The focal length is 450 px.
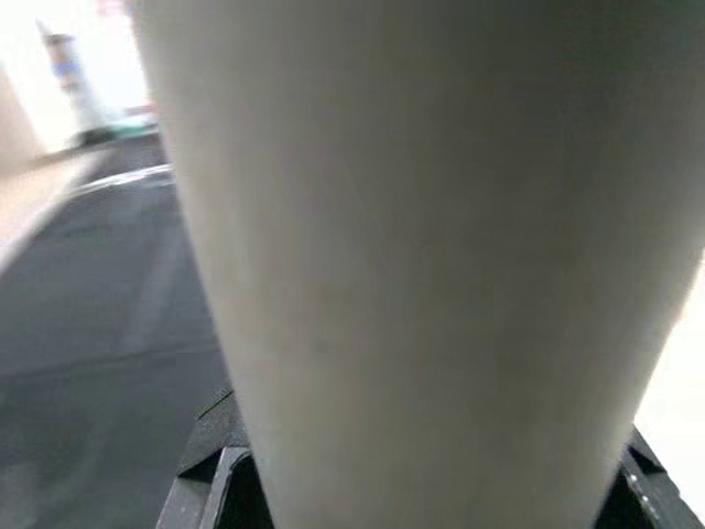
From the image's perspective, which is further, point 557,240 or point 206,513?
point 206,513

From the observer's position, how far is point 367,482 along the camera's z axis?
0.055 m

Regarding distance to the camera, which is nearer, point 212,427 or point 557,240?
point 557,240

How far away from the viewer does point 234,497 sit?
0.061 meters

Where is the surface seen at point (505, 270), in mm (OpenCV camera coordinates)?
(13, 1, 40)

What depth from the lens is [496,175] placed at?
0.036 meters

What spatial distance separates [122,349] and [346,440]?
0.963 feet

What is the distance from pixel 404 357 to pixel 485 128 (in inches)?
0.89

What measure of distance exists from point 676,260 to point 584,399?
0.017 metres

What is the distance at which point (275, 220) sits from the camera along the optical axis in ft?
0.134

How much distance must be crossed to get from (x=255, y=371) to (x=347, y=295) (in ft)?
0.058

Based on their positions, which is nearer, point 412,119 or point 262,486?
point 412,119

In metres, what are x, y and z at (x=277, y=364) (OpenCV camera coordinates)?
(-0.008, 0.012, 0.050)

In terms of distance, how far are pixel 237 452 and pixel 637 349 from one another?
0.052 meters

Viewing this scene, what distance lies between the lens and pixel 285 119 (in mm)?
36

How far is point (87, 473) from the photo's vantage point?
228mm

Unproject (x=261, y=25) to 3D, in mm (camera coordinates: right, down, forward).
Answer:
(-7, -17, 33)

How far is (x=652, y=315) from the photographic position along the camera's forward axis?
0.046 meters

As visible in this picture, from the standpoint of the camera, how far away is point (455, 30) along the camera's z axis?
0.107ft

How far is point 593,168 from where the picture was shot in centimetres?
3.6
